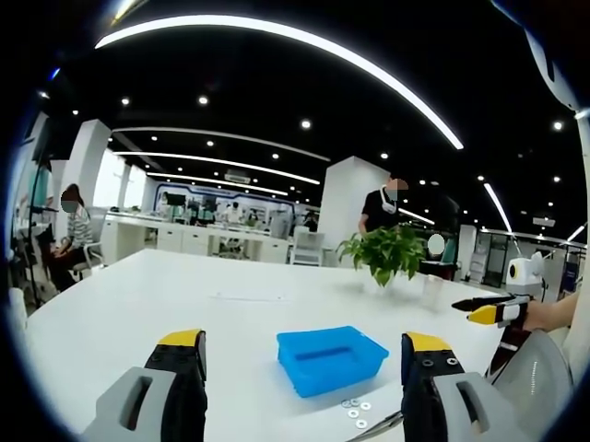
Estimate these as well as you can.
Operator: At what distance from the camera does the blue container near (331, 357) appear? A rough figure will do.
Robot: It's about 32 cm away.
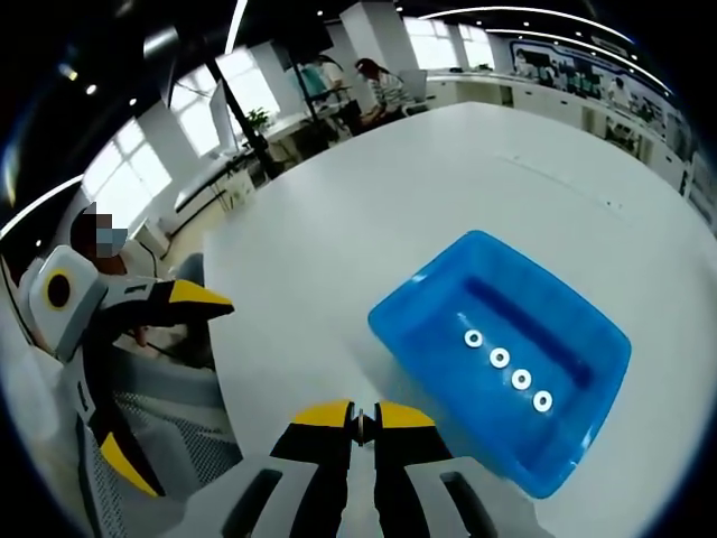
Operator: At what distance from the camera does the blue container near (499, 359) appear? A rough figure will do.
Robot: It's about 16 cm away.
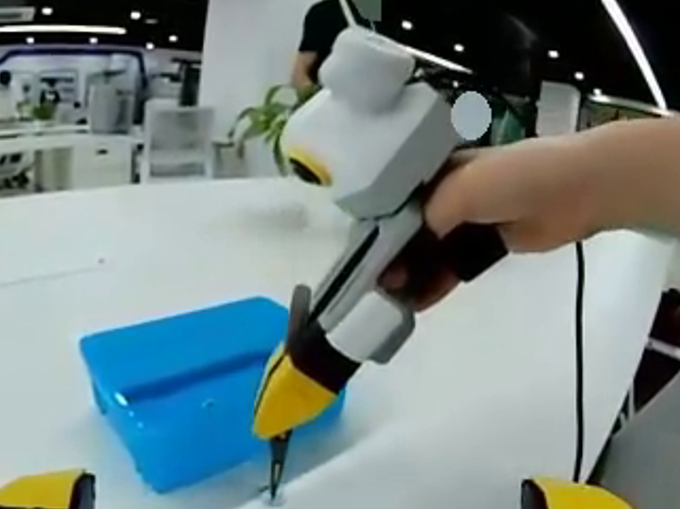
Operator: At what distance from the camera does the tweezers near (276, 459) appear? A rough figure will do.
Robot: It's about 22 cm away.
